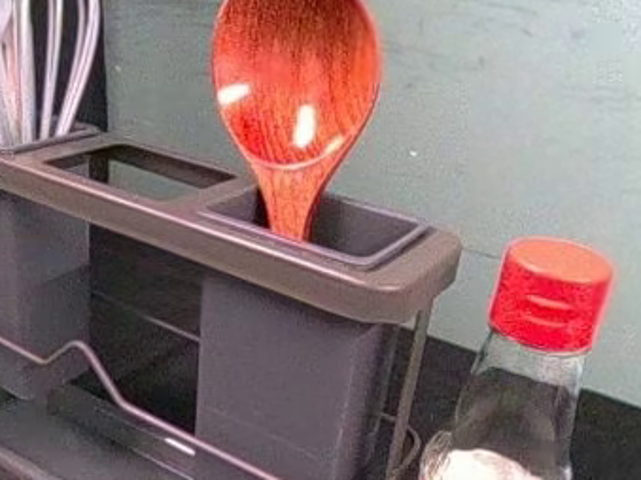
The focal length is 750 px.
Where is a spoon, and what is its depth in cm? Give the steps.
Location: (294, 34)
Edges: (218, 101), (373, 101)
Span in pixels = 373 - 218 = 155 px
Real span ≈ 5.4 cm
Distance from the camera = focal length · real span / span in pixels = 750 · 5.4 / 155 = 26.1 cm
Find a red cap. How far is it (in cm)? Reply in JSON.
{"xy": [554, 284], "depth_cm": 19.7}
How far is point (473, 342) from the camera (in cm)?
82.2
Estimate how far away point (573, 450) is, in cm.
41.4
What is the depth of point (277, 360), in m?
0.245
